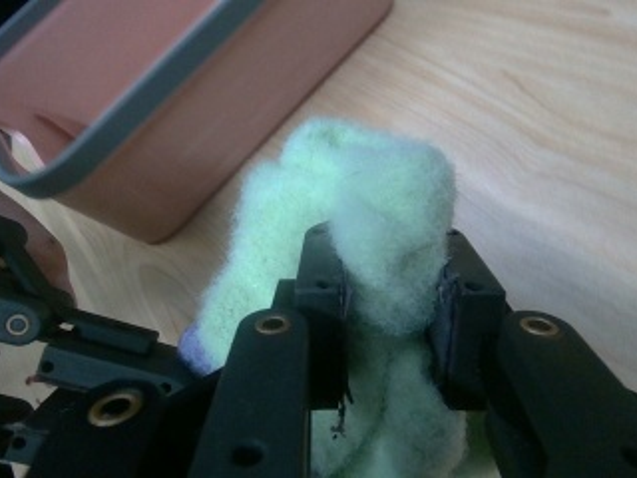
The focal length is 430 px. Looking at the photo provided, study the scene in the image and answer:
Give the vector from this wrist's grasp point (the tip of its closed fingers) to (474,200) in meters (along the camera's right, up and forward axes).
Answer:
(0.063, 0.026, 0.098)

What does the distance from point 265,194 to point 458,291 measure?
0.147ft

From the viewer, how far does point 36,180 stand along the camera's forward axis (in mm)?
211

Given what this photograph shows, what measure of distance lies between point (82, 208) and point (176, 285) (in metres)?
0.066

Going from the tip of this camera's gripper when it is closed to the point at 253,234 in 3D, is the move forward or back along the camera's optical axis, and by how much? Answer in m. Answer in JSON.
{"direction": "back", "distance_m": 0.018}

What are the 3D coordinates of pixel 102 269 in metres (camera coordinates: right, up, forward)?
(-0.144, -0.021, 0.296)

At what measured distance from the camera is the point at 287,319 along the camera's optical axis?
0.233 ft

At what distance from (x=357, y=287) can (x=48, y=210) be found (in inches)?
13.72

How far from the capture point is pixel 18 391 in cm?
27.5

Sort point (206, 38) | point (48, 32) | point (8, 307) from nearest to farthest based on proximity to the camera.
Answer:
point (8, 307)
point (206, 38)
point (48, 32)

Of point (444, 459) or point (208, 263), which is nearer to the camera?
point (444, 459)

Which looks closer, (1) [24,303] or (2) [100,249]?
(1) [24,303]

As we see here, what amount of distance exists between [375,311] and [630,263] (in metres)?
0.145

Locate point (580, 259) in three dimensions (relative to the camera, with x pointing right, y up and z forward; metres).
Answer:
(0.112, -0.009, 0.179)

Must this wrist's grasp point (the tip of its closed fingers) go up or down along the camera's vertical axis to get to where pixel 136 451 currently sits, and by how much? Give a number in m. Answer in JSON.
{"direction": "down", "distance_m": 0.017}

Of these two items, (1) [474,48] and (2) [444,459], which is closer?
(2) [444,459]

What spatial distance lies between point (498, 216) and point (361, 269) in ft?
0.468

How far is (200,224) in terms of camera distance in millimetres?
278

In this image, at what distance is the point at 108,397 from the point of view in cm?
5.8

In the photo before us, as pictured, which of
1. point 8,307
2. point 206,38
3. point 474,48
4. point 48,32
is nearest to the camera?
point 8,307

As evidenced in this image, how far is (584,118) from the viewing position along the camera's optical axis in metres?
0.206

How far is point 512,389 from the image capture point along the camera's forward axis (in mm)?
61

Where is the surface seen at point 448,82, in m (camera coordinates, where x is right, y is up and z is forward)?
(0.077, 0.092, 0.250)

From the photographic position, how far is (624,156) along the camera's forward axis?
0.190 m

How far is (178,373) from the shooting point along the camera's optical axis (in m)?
0.099

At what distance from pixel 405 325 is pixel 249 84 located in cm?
20.6

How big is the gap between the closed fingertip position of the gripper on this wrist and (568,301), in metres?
0.111
